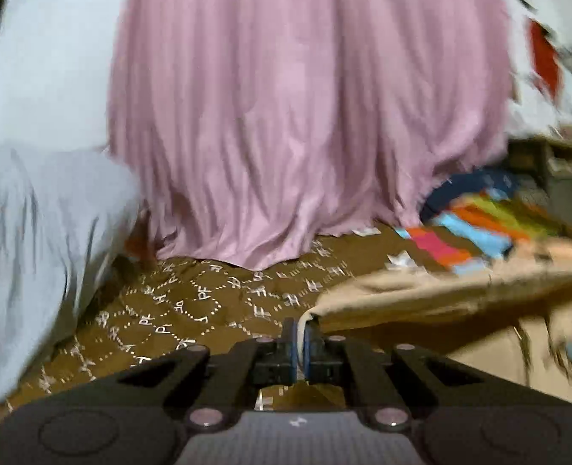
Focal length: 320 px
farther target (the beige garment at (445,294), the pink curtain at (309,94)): The pink curtain
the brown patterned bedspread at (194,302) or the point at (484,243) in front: The brown patterned bedspread at (194,302)
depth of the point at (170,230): 1.025 meters
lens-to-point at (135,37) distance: 0.862 meters
